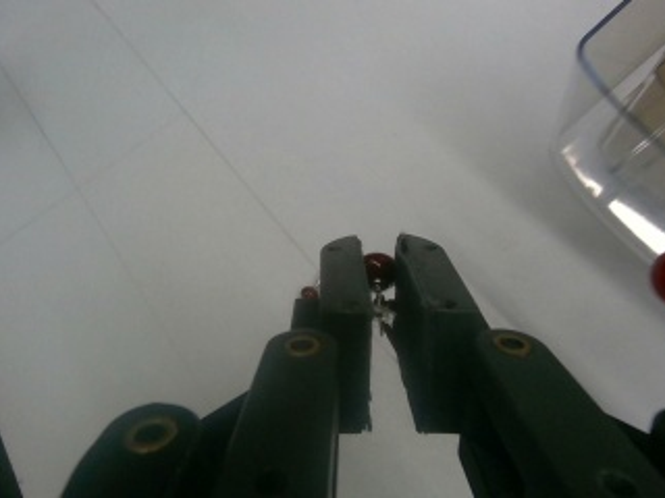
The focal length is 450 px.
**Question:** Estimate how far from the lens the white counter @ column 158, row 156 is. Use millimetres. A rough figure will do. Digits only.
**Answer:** 313

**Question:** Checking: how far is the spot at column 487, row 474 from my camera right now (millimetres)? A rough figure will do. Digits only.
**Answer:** 64

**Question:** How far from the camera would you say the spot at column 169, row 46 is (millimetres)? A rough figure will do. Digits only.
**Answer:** 351

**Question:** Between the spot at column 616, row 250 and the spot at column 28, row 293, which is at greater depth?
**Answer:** spot at column 28, row 293

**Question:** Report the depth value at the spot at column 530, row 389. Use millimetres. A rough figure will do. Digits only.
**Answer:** 60

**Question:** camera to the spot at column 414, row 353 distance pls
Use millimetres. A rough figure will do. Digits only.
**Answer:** 82

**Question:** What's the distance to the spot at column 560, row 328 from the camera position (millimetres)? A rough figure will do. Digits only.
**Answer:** 231

